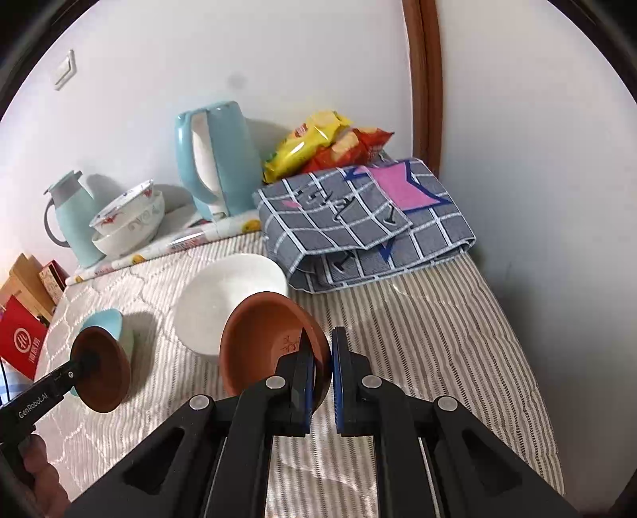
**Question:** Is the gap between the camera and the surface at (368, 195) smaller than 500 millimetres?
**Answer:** yes

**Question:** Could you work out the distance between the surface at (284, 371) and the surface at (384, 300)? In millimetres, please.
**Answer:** 196

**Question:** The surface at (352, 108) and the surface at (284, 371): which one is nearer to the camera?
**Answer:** surface at (284, 371)

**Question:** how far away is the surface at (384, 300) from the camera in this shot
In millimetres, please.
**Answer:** 264

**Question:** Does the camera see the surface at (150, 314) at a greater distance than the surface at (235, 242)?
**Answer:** no

